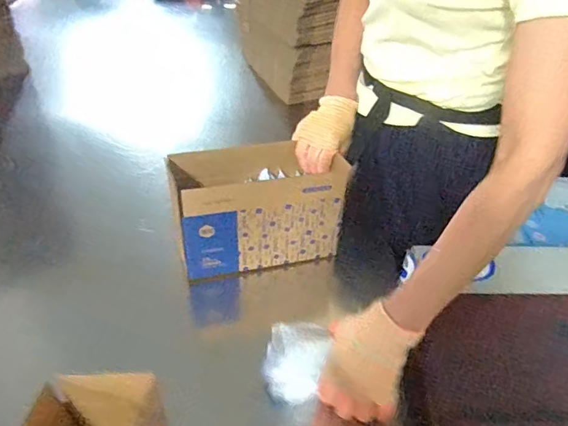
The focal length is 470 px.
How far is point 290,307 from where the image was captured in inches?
32.00

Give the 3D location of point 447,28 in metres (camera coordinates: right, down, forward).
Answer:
(0.199, -0.224, 0.571)

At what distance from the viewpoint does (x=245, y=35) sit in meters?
1.27

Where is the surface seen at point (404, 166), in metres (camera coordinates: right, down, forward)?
(0.186, -0.071, 0.728)

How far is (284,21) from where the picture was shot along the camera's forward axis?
41.60 inches

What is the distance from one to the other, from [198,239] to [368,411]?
325 millimetres

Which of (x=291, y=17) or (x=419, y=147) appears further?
(x=291, y=17)

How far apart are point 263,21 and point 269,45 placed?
58 mm

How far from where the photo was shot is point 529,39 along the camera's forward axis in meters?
0.46

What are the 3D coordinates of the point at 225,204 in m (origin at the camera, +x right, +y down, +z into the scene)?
(-0.081, -0.011, 0.662)

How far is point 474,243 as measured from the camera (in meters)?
0.47

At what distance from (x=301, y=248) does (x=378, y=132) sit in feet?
0.71

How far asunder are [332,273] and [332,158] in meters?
0.20

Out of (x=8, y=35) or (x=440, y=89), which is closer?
(x=440, y=89)

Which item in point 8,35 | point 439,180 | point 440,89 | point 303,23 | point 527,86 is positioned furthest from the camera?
point 8,35

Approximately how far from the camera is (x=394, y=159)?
73.1 centimetres

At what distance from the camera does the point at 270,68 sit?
1.19m

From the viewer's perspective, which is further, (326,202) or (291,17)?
(291,17)

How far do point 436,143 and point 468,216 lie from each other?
9.65 inches

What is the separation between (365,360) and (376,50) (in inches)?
16.67

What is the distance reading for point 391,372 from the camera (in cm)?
51.8

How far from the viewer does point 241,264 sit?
734 mm

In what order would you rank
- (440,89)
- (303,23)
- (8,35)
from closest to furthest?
1. (440,89)
2. (303,23)
3. (8,35)
